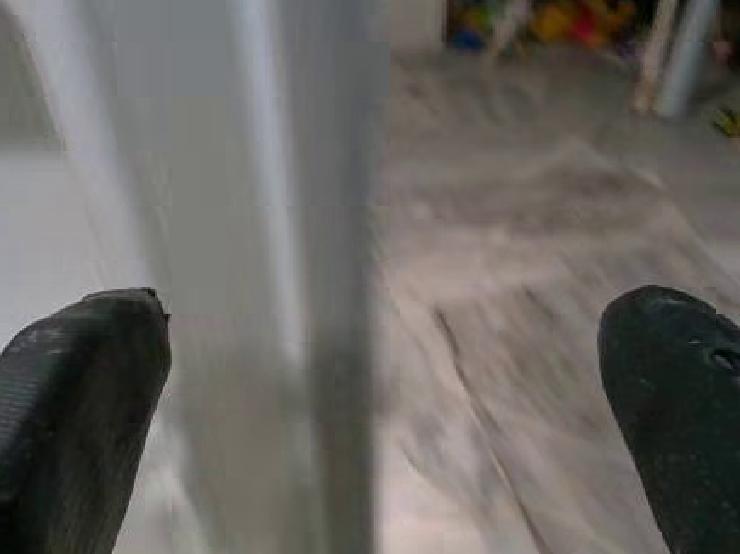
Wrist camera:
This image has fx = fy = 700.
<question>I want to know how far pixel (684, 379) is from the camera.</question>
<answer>0.080 m</answer>
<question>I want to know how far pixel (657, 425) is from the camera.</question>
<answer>0.087 m</answer>
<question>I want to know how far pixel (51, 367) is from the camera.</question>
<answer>0.068 m</answer>
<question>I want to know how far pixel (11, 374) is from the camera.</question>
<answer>0.066 m</answer>
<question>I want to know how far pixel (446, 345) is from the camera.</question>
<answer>1.237 m</answer>
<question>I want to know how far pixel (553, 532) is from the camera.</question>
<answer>0.958 m</answer>
